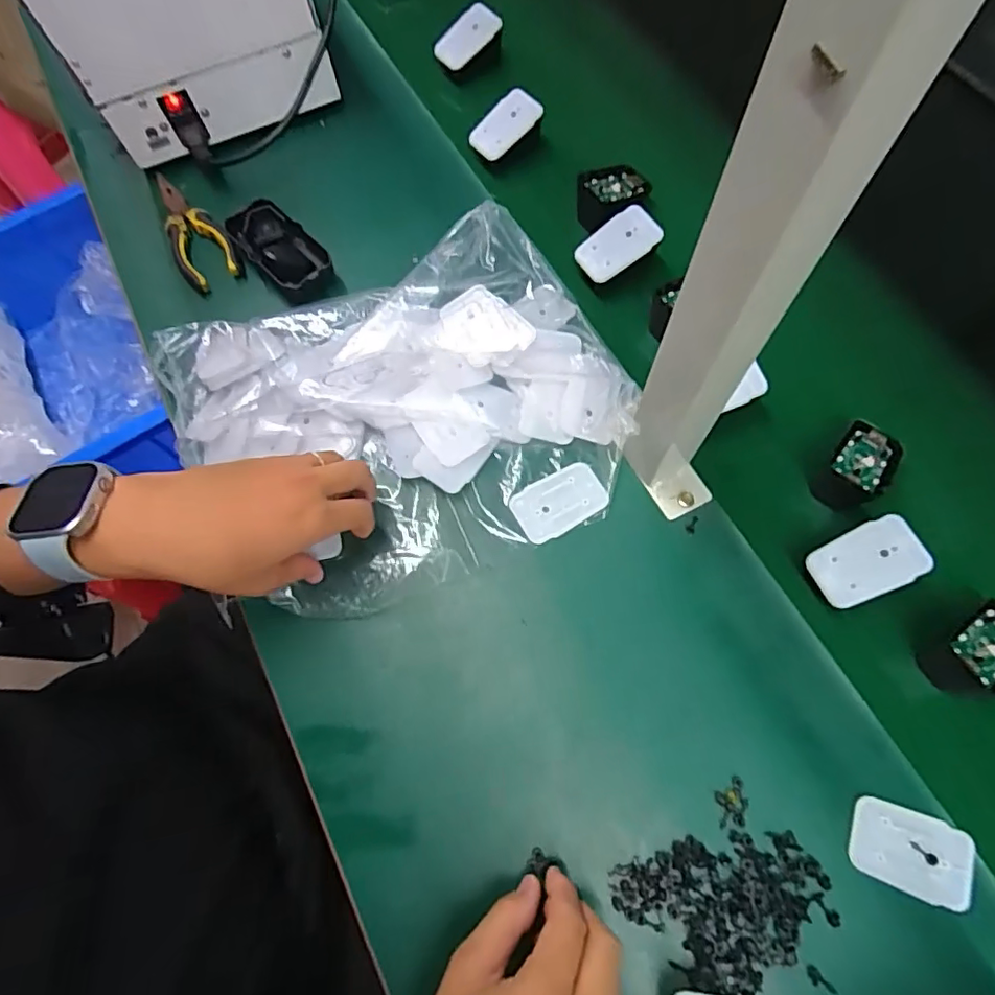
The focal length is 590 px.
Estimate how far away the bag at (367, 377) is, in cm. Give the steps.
Opposite edges: (183, 464), (579, 306)
Actual size across the view: about 33.1 cm
Size in the image = sqrt((579 - 183)^2 + (464 - 306)^2) = 426 px
Distance = focal length * actual size / size in the image = 590 * 33.1 / 426 = 45.8 cm
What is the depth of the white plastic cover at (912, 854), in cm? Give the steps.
Opposite edges: (850, 832), (974, 876)
Actual size across the view: about 7.9 cm
Size in the image = sqrt((974 - 850)^2 + (876 - 832)^2) = 132 px
Distance = focal length * actual size / size in the image = 590 * 7.9 / 132 = 35.3 cm
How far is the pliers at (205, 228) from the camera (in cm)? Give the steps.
Opposite edges: (155, 178), (210, 290)
Actual size across the view: about 11.6 cm
Size in the image = sqrt((210 - 155)^2 + (290 - 178)^2) = 125 px
Distance = focal length * actual size / size in the image = 590 * 11.6 / 125 = 54.8 cm
